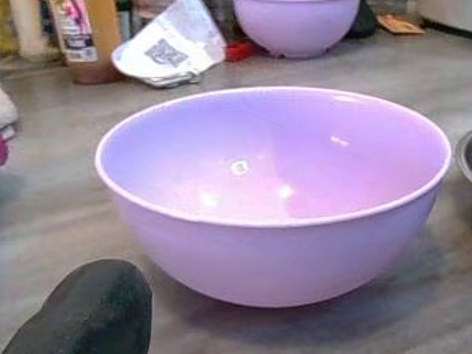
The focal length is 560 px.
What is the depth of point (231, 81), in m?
0.518
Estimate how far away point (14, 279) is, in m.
0.254
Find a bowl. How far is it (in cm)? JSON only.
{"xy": [273, 196], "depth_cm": 28.6}
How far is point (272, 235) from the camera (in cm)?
17.0
